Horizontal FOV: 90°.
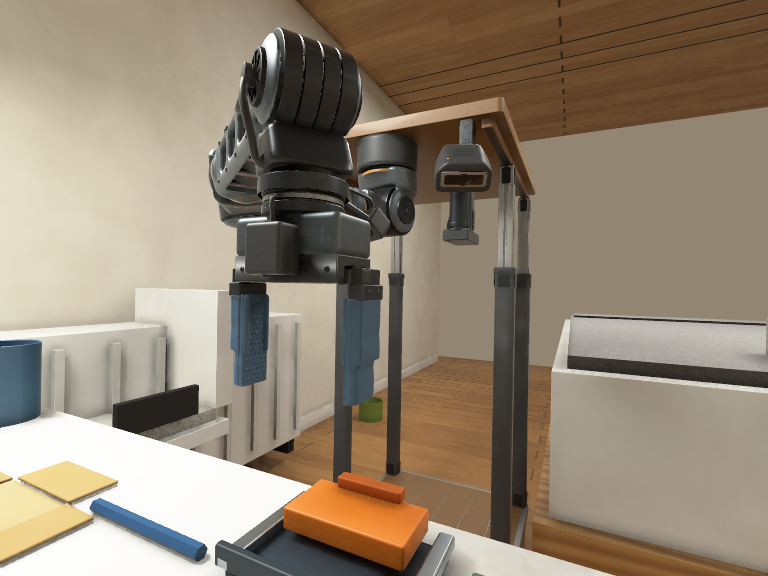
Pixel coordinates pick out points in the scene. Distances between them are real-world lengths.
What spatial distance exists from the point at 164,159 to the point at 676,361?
198.3 cm

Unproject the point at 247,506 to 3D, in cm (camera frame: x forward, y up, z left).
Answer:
(36.8, -20.8, 13.0)

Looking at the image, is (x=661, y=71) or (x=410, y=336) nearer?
(x=661, y=71)

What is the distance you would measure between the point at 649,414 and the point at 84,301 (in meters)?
1.824

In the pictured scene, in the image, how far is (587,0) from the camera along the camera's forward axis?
7.742 ft

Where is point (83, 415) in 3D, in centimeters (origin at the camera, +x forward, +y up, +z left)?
(115.2, -37.9, 89.4)

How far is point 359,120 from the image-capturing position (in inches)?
123.06

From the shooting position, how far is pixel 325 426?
101.23 inches

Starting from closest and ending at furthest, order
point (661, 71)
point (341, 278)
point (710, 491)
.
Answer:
point (341, 278) < point (710, 491) < point (661, 71)

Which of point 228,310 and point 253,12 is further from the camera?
point 253,12

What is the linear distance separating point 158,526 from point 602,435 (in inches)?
42.79

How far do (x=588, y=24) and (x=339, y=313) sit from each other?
8.890ft

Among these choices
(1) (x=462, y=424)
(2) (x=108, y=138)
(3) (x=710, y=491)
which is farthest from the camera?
(1) (x=462, y=424)

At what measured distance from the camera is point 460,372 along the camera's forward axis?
14.113 ft

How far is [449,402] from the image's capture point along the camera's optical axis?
124.50 inches

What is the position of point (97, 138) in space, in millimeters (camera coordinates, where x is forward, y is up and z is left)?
(1416, 547, 1048)

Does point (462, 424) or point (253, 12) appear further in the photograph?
point (462, 424)

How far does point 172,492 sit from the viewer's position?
1.281 feet

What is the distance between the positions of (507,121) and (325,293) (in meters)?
2.067

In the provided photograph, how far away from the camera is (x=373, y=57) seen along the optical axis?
2.984 m

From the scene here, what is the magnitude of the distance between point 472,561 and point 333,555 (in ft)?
0.352

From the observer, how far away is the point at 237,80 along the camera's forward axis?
1.996m

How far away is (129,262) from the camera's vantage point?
5.005 ft
